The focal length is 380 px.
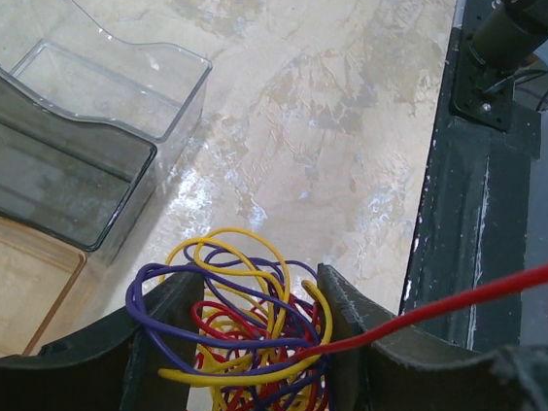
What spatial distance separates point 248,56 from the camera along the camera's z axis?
0.373 m

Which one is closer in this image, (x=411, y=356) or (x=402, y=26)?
(x=411, y=356)

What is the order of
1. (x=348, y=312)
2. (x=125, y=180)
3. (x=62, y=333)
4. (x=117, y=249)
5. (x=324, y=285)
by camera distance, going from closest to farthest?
(x=348, y=312) → (x=324, y=285) → (x=62, y=333) → (x=117, y=249) → (x=125, y=180)

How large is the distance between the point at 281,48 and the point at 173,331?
35.1cm

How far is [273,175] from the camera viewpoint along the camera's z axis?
335 millimetres

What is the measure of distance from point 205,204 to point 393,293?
0.579 ft

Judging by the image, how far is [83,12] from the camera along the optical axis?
0.348 m

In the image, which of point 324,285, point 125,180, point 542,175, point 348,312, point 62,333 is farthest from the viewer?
point 542,175

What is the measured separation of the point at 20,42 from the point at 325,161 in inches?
11.11

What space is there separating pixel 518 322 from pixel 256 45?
1.172ft

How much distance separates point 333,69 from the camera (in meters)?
0.392

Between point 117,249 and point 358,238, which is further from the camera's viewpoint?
point 358,238

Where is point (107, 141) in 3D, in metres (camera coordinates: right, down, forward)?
(-0.118, -0.045, 0.269)

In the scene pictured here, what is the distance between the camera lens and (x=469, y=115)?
1.313 feet

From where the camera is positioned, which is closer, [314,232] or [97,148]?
[97,148]

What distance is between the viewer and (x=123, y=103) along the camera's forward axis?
0.327 metres

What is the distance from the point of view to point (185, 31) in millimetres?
366

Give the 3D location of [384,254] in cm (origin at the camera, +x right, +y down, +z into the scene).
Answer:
(9.7, 4.3, 33.2)

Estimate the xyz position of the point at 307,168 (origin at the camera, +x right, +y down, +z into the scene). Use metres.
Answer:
(0.030, -0.033, 0.345)

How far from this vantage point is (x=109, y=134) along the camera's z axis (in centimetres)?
25.8

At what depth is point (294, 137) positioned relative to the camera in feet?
1.158

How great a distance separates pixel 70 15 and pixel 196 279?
321mm

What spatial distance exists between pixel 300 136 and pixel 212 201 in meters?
0.106
